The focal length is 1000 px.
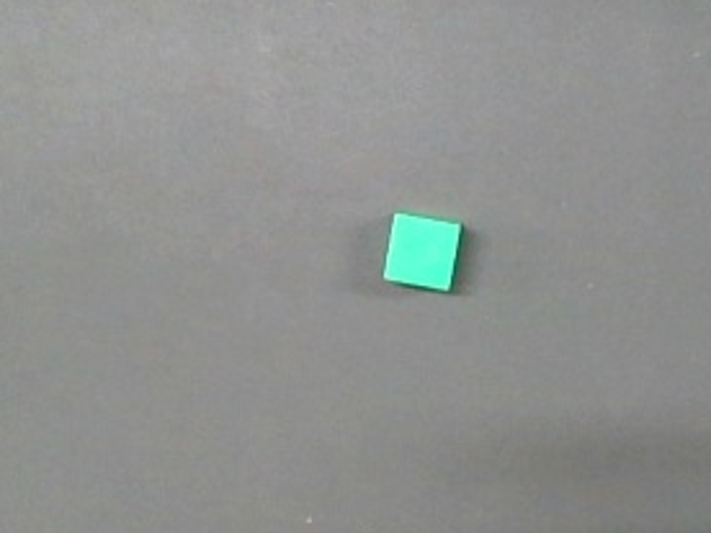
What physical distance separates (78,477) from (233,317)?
0.133m

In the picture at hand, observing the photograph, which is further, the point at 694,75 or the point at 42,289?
the point at 42,289

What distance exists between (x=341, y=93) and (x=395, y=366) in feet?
0.503

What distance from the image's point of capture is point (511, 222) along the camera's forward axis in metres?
0.553

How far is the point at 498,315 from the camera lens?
557 millimetres

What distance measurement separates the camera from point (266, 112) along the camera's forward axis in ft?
1.849

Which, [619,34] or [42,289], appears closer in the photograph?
[619,34]

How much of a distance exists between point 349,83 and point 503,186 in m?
0.101

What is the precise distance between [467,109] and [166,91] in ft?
0.541

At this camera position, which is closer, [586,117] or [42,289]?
[586,117]

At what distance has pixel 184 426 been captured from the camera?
581 mm

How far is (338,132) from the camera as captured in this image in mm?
560

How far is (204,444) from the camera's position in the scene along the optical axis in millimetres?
580

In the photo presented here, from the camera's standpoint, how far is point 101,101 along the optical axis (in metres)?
0.573

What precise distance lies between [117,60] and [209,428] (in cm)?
21.0

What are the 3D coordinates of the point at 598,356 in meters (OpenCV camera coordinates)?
(0.138, 0.051, 0.552)

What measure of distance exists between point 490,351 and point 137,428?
0.684 feet

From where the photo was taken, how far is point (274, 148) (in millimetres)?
565

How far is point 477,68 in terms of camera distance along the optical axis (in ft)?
1.803

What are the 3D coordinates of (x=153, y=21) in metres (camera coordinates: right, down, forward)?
(-0.108, -0.131, 0.567)

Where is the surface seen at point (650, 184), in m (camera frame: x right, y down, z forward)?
(0.162, -0.045, 0.544)
